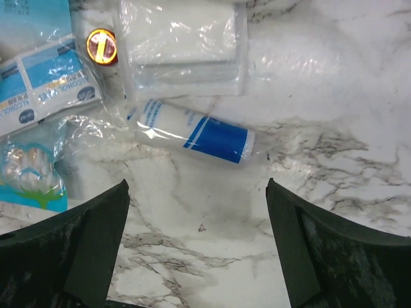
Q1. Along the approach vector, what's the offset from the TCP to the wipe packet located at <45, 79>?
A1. 8.1cm or so.

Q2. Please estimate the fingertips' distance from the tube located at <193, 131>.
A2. approx 5.6cm

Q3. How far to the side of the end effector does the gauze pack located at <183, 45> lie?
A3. For the gauze pack located at <183, 45>: 1.0cm left.

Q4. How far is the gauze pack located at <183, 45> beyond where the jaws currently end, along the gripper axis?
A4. 8.7cm ahead.

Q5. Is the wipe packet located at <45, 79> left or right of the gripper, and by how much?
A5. I'd say 11.3cm left.

